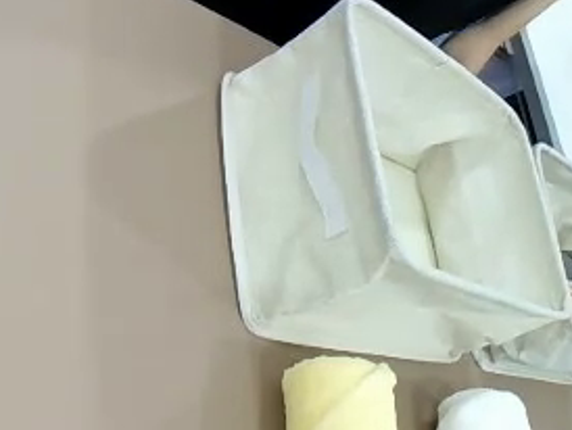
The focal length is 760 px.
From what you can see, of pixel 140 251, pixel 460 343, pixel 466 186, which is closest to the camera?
pixel 140 251

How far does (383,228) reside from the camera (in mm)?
461

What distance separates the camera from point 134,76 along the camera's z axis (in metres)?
0.538

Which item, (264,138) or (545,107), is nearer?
(264,138)

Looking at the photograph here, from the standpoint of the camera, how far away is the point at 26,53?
47.2cm

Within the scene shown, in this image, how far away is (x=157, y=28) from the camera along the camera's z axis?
577 mm

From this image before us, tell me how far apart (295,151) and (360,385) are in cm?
17.6

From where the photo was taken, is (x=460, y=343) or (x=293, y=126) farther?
(x=460, y=343)

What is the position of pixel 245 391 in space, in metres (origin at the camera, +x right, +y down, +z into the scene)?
(-0.029, 0.116, 0.496)

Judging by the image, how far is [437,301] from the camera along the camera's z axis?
0.523 metres

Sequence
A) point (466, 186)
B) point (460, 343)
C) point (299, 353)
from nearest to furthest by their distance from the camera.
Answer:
point (299, 353) → point (460, 343) → point (466, 186)

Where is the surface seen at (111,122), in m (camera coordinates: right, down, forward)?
(-0.119, -0.064, 0.505)

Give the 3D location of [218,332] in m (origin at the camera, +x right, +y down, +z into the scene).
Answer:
(-0.046, 0.077, 0.499)

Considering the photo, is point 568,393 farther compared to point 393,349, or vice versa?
point 568,393

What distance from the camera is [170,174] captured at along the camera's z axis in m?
0.528

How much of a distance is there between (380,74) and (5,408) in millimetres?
400

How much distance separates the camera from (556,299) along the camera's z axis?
2.113 feet

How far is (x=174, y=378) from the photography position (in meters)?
0.456

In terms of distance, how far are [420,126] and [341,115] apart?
0.199 m

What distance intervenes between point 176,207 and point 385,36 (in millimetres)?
210

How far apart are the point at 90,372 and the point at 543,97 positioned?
1058 millimetres

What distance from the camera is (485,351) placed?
74.0 centimetres

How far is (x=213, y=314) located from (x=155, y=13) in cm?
24.4
